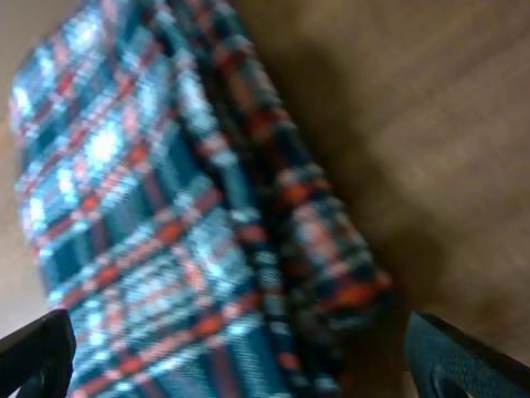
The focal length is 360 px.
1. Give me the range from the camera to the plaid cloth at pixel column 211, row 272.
4.9 inches
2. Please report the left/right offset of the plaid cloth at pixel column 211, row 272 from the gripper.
left 0.5 inches
